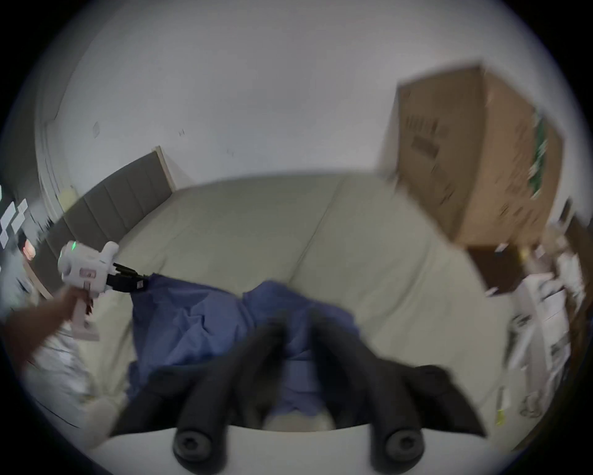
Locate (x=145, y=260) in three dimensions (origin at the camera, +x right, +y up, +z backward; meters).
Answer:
(-0.556, -0.082, -0.483)

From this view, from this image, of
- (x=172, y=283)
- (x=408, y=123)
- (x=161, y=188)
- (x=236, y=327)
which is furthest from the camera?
(x=161, y=188)

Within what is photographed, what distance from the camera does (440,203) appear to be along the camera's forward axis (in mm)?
415

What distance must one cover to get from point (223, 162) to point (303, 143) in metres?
0.507

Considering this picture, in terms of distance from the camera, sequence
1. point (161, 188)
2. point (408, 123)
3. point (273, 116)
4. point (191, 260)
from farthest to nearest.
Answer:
point (161, 188), point (273, 116), point (408, 123), point (191, 260)

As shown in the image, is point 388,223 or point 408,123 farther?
point 408,123

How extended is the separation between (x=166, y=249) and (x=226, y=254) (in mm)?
279

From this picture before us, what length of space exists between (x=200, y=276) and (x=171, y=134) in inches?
43.07

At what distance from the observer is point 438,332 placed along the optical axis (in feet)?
0.671

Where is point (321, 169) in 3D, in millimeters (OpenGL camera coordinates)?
(129, 344, -841)

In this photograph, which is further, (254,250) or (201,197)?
(201,197)

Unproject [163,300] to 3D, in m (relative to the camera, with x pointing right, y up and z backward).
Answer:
(-0.325, -0.152, -0.330)

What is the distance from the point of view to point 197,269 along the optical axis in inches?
16.14

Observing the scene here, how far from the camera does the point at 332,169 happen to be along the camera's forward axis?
83.5cm

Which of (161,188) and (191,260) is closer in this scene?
(191,260)

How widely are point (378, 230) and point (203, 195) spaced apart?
0.838m

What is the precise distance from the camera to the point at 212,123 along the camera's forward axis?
0.796 m

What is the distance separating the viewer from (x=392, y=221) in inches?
17.51

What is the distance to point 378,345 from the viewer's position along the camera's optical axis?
0.729ft

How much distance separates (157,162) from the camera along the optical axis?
89.8 cm

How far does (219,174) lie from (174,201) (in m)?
0.333

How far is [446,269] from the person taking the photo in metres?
0.293

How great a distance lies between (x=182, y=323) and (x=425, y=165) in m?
0.850
